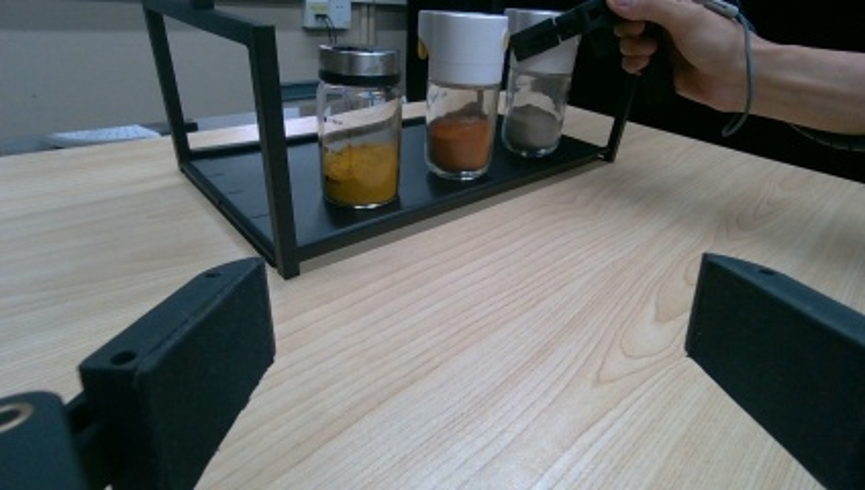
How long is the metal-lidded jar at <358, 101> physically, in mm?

116 millimeters

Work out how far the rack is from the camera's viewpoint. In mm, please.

254 millimeters

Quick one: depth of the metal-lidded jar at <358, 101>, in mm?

311 millimeters

